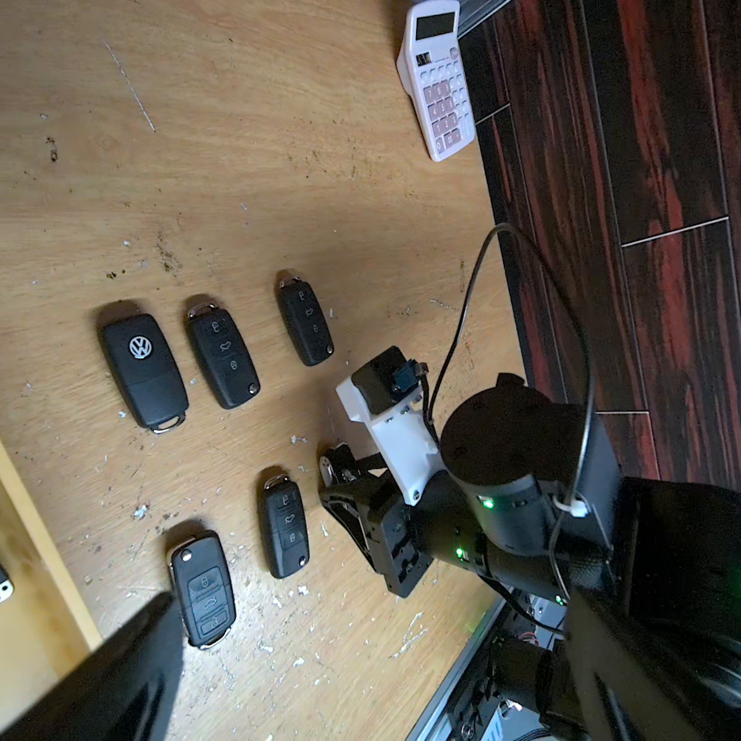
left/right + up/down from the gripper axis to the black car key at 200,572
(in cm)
It's 11.0 cm left and 14.1 cm down in the gripper's frame.
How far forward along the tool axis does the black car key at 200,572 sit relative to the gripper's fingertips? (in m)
Estimated 0.124 m.
